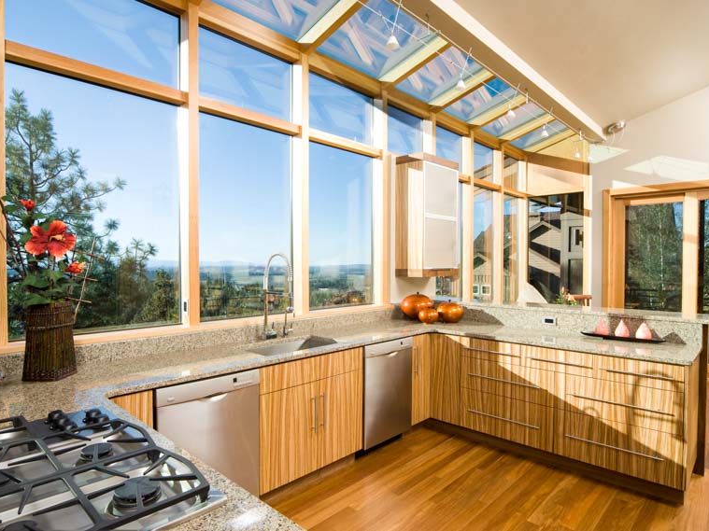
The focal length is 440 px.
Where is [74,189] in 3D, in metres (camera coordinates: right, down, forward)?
(-1.49, -0.40, 2.28)

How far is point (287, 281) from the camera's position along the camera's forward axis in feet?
11.2

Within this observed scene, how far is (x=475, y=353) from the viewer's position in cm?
336

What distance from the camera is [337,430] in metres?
2.81

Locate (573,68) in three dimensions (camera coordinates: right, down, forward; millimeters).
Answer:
(1995, -1803, 4093)

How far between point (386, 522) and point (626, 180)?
5.55 meters

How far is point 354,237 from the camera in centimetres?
398

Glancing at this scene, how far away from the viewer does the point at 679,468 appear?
8.29 feet

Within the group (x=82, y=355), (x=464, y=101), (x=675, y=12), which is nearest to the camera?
(x=82, y=355)

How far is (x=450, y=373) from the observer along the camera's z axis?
11.5 ft

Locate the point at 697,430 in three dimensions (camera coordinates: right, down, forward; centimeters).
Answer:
(224, 108, 296)

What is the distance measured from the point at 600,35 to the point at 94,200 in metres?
3.91

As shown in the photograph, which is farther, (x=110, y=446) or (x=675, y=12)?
(x=675, y=12)

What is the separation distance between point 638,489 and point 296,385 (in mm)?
2170

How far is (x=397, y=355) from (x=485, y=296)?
2707mm

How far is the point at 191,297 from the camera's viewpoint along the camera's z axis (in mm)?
2723

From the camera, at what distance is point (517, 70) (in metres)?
3.73

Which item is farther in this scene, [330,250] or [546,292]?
[546,292]

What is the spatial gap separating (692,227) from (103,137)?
6317 mm

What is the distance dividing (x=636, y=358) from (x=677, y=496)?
2.63ft

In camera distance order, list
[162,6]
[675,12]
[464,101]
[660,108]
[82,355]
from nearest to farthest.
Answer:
[82,355]
[162,6]
[675,12]
[464,101]
[660,108]

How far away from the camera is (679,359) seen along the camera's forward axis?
251cm

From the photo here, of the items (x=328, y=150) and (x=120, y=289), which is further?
(x=328, y=150)
